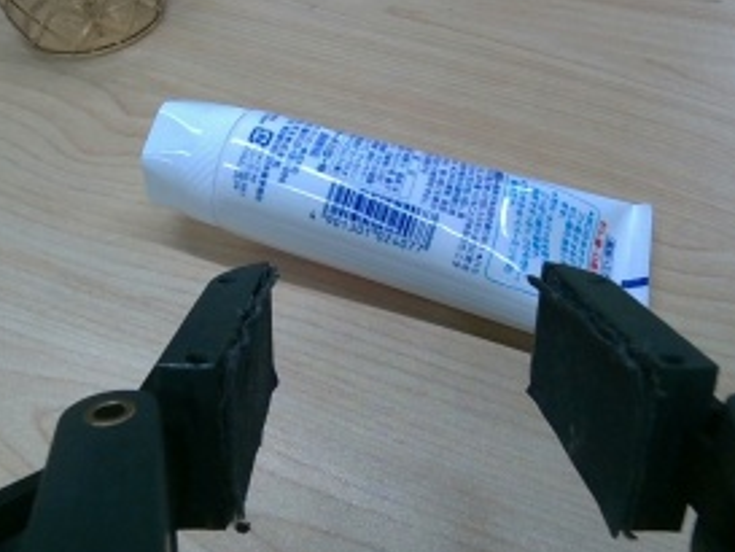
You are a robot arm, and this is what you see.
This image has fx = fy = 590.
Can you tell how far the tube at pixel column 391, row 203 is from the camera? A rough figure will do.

Roughly 17 cm

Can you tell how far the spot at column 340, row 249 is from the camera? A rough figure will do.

Roughly 17 cm

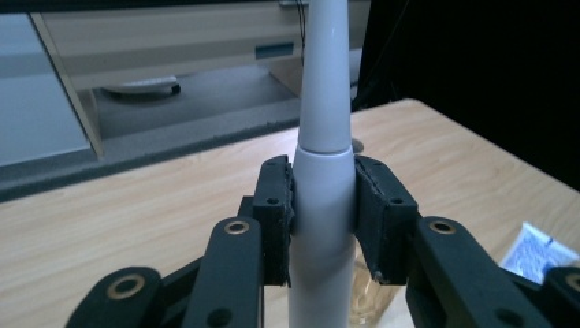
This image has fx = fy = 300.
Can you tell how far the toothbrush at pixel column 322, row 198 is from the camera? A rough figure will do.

Roughly 9 cm

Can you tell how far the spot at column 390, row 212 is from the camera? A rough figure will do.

Roughly 7 cm

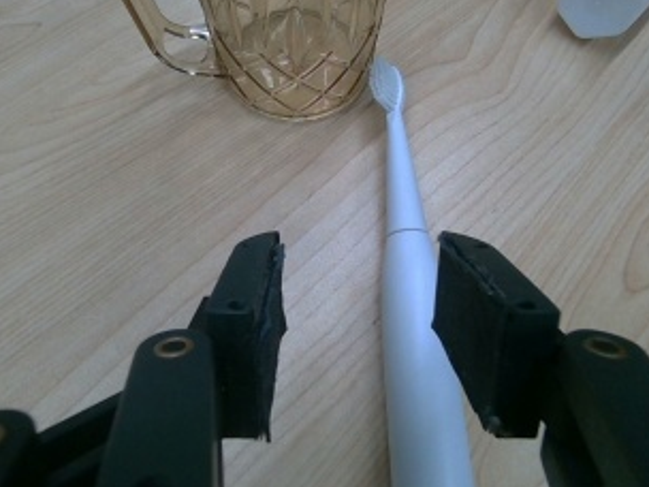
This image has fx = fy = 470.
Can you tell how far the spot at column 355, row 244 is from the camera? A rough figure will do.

Roughly 19 cm

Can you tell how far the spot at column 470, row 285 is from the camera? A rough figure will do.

Roughly 9 cm

